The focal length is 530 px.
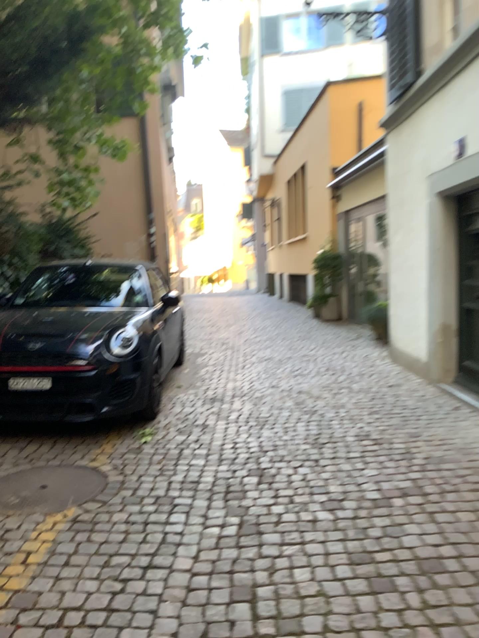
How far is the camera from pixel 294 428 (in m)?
4.11

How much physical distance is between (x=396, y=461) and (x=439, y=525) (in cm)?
82

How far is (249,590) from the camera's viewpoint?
2145 millimetres

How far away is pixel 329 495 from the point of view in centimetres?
291

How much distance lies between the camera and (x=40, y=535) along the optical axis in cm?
257

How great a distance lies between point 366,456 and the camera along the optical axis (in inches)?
136

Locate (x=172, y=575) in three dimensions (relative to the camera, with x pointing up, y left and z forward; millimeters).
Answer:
(-1133, 284, 2268)

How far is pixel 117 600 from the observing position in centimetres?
211

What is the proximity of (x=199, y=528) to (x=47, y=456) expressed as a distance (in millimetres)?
1497

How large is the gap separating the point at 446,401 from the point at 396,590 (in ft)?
9.13

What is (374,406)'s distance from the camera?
454cm

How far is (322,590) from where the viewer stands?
2109 millimetres

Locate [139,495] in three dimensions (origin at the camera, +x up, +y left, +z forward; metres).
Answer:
(-1.05, 0.56, 3.01)

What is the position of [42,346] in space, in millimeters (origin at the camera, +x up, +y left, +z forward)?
(-275, 1562, 4211)

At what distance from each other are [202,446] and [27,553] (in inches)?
62.2

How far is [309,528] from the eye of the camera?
2586 mm
